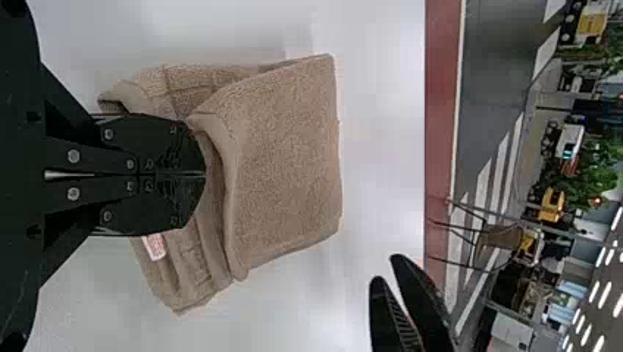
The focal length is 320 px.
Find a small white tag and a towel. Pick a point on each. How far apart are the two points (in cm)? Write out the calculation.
Small white tag: pixel (152, 244), depth ≈ 21.6 cm
Towel: pixel (257, 110), depth ≈ 23.3 cm
Gap in the image plane ≈ 11.8 cm
Depth gap = 23.3 − 21.6 = 1.7 cm
Distance = √(gap in the image plane² + depth gap²) = √(11.8² + 1.7²) = 11.9 cm
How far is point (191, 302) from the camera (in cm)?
24.5
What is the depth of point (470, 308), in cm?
595.8
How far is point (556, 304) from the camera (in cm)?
776.6
